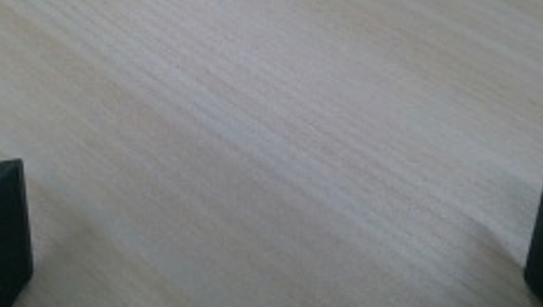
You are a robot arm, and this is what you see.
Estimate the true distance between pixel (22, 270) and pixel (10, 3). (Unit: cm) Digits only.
6.9
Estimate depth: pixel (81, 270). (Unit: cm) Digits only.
9.4
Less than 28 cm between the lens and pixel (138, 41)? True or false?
True
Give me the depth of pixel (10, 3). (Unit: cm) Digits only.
12.0
